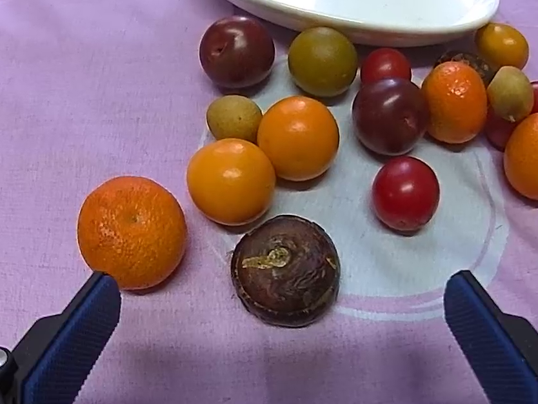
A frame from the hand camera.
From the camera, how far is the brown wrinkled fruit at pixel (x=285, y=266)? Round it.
roughly 5 inches

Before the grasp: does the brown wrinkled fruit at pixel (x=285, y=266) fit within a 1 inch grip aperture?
no

